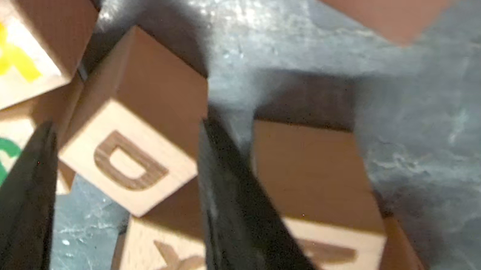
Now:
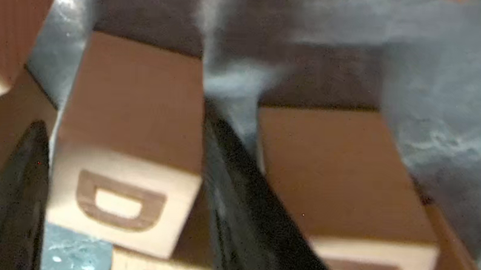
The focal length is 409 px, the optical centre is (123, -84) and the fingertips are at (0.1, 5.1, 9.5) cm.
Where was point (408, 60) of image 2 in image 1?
[376, 92]
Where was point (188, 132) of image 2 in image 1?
[190, 121]
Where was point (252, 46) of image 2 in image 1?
[253, 69]
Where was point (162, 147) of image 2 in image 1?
[169, 124]
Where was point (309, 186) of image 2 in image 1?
[288, 183]
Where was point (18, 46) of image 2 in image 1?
[75, 49]
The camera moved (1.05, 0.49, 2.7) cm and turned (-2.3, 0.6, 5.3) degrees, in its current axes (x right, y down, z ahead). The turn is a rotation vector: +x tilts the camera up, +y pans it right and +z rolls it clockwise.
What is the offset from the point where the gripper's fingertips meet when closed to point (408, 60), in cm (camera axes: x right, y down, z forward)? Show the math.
Same point in image 1: (376, 92)
Lens distortion: small
Corrected for the turn = (376, 92) rotated by (2.3, -0.6, -5.3) degrees = (380, 49)
Parallax in x = 380 - 408 = -28 px
Pixels from centre = 380 - 123 = 257 px
Depth = (focal length * move right - pixels from centre * move ahead) / parallax = (409 * 1.05 - 257 * 2.7) / (-28) = (429.45 - 693.9) / (-28) = -264.45 / (-28) = 9.4 cm
Right of the camera ≈ 6.6 cm
Down from the camera ≈ 3.1 cm
Offset = (right, down, depth) - fingertips = (6.6, 3.1, 9.4) - (0.1, 5.1, 9.5) = (6.5, -2.0, -0.1) cm
Is that point where the fingertips would close? no
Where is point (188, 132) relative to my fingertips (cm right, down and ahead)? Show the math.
Same point in image 1: (190, 121)
Lens distortion: small, but non-square pixels can throw off triangulation
Estimated depth ≈ 8.6 cm
Right of the camera ≈ 1.4 cm
Down from the camera ≈ 4.3 cm
Offset = (right, down, depth) - fingertips = (1.4, 4.3, 8.6) - (0.1, 5.1, 9.5) = (1.3, -0.8, -0.9) cm
Is that point where the fingertips would close? maybe
